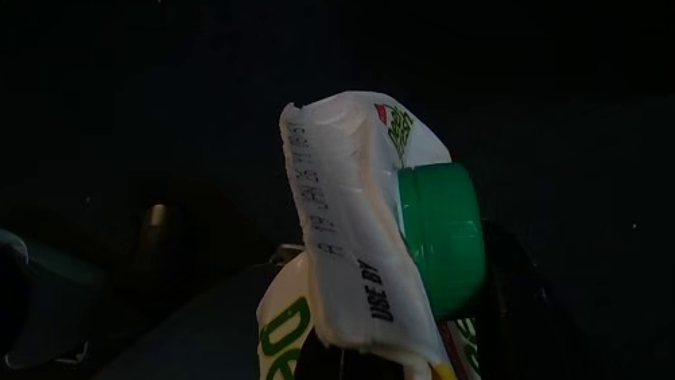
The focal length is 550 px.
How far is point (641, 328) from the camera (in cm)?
62.0
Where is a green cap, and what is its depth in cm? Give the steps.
Location: (438, 196)
Edges: (433, 164), (455, 316)
Apparent size = sqrt((455 - 433)^2 + (316 - 164)^2) = 154 px
True size: about 2.5 cm
Distance from the camera = focal length * true size / apparent size = 550 * 2.5 / 154 = 8.9 cm
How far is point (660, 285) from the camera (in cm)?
61.6
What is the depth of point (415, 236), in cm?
8.1
